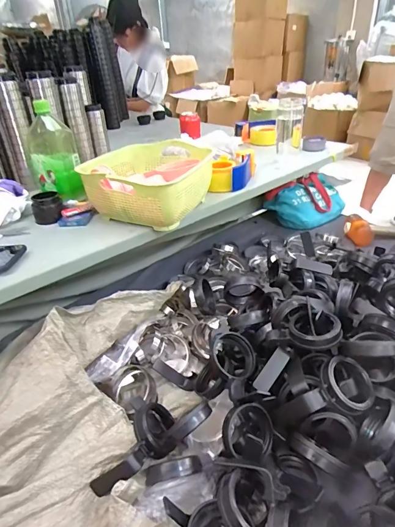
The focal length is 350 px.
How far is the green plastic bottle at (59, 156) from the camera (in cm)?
76.8
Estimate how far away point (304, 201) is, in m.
0.985
